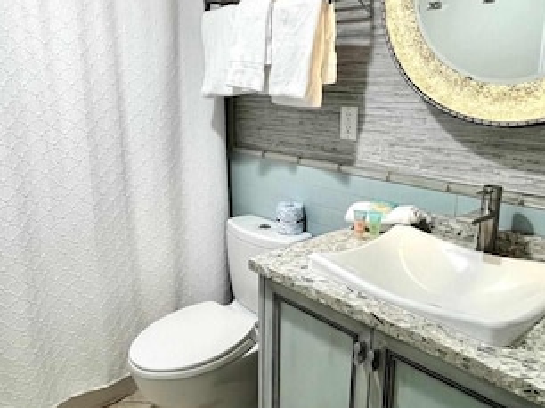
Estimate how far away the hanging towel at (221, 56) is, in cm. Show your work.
Opposite edges: (218, 6), (218, 96)
Physical size ≈ 36.3 cm
Size in the image = 96 − 6 = 90 px
Focal length ≈ 460 px
Depth = focal length × physical size ÷ size in the image = 460 × 36.3 ÷ 90 = 185.5 cm
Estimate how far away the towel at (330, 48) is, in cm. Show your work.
Opposite edges: (330, 3), (329, 85)
Physical size ≈ 27.0 cm
Size in the image = √((330 − 329)² + (85 − 3)²) = 82 px
Depth = focal length × physical size ÷ size in the image = 460 × 27.0 ÷ 82 = 151.5 cm
